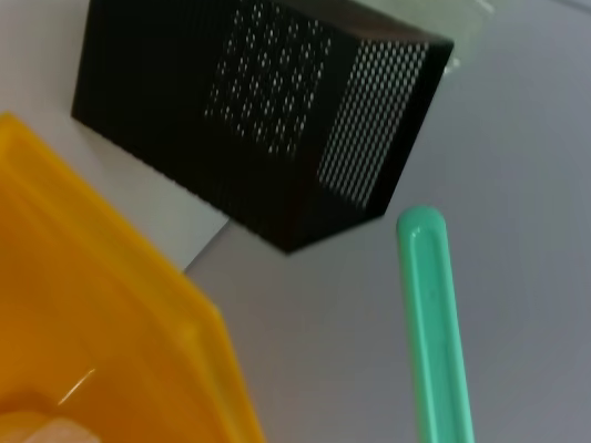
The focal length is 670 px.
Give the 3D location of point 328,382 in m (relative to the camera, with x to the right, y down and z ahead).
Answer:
(0.018, 0.086, 0.358)

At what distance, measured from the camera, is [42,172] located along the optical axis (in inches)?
6.73

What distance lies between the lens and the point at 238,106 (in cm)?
21.8

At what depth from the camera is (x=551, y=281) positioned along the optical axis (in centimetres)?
36.1

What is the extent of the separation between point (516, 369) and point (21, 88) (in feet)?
0.865

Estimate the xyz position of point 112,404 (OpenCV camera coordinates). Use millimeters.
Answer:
(-94, 95, 346)

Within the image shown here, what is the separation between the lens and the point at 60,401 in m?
0.347

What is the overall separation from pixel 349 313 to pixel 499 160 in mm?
130

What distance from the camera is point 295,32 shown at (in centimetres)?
20.2

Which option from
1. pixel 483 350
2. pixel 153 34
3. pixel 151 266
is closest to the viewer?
pixel 151 266

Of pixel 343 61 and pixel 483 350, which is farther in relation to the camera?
pixel 483 350

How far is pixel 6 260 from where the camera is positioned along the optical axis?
0.270 metres

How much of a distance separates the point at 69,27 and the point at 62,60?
0.49 inches

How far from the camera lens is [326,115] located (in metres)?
0.201

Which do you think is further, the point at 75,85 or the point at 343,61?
the point at 75,85

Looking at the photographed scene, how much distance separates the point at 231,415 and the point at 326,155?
9.1 centimetres

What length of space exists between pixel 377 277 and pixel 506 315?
7.2cm

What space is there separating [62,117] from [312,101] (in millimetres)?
112

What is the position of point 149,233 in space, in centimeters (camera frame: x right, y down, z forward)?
(-7.5, 0.6, 34.3)

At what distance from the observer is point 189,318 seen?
173 millimetres

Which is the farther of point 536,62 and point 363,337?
point 536,62

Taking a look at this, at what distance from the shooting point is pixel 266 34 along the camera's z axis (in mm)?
207

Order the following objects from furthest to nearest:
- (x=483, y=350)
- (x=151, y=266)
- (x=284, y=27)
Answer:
(x=483, y=350)
(x=284, y=27)
(x=151, y=266)
